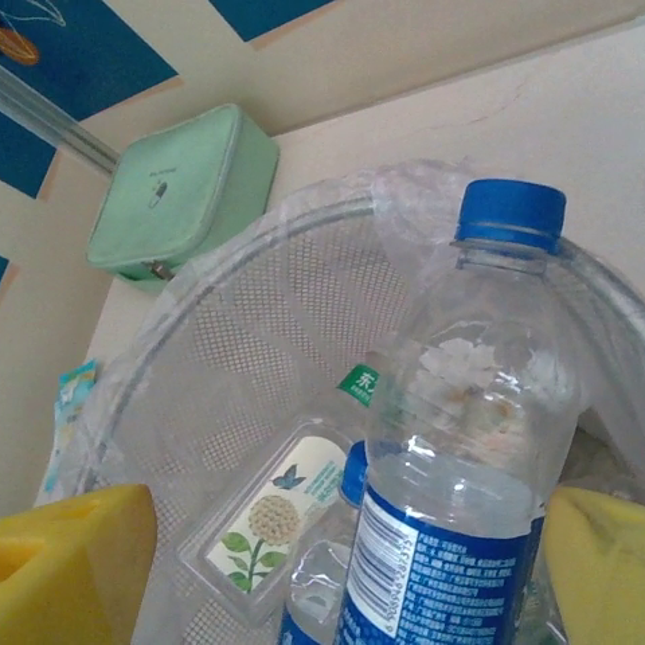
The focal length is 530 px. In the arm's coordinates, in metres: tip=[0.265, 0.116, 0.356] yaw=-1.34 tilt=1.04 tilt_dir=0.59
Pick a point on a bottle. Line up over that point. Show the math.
Bottle: pixel (472, 429)
Spot straight below the gripper: (460, 536)
Error right in the picture ≈ 0.007 m
Error up in the picture ≈ 0.027 m
Picture right, in the arm's axes = (cos(yaw), sin(yaw)) = (cos(-1.34), sin(-1.34)) = (0.229, -0.973)
Picture up, in the arm's axes = (-sin(yaw), cos(yaw)) = (0.973, 0.229)
Move = error right · picture right + error up · picture up = 0.007 · (0.229, -0.973) + 0.027 · (0.973, 0.229) = (0.028, -0.001) m
New position = tip + move = (0.265, 0.116) + (0.028, -0.001) = (0.293, 0.115) m
Length of the move = √(0.028² + (-0.001)²) = 0.028 m
Lined up before moving (within 0.02 m)? 0.028 ≥ 0.02, so no
